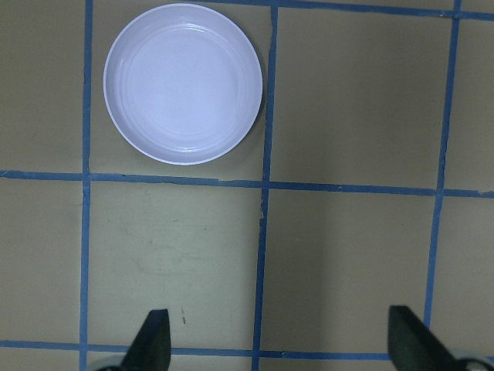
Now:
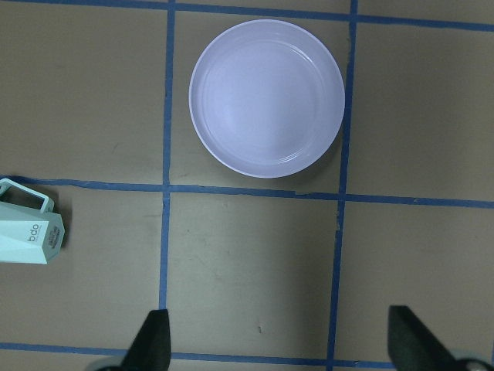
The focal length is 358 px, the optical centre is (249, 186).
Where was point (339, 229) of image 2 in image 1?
[263, 217]
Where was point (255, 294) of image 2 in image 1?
[180, 284]
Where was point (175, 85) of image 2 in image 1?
[93, 71]
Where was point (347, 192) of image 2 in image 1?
[271, 179]
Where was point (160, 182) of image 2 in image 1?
[80, 171]
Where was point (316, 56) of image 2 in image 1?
[234, 41]
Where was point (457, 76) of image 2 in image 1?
[380, 62]
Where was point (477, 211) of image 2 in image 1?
[403, 198]
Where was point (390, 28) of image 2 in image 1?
[311, 14]
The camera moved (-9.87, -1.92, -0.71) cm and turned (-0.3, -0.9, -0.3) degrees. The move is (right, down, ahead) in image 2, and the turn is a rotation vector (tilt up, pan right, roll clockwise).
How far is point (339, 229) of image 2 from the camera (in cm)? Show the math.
In image 1: (263, 217)
Lens distortion: small
With the camera's turn undone = (263, 217) rotated by (0.3, 0.9, 0.3) degrees = (268, 215)
Shift in x = 268 - 339 = -71 px
Pixels from centre = 268 - 249 = 19 px
Depth = (focal length × move right - pixels from centre × move ahead) / shift = (358 × (-9.87) - 19 × (-0.71)) / (-71) = (-3533.46 - (-13.49)) / (-71) = -3519.97 / (-71) = 49.6 cm
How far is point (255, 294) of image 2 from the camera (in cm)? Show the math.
In image 1: (180, 284)
Lens distortion: small
With the camera's turn undone = (180, 284) rotated by (0.3, 0.9, 0.3) degrees = (185, 281)
Shift in x = 185 - 255 = -70 px
Pixels from centre = 185 - 249 = -64 px
Depth = (focal length × move right - pixels from centre × move ahead) / shift = (358 × (-9.87) - (-64) × (-0.71)) / (-70) = (-3533.46 - 45.44) / (-70) = -3578.9 / (-70) = 51.1 cm
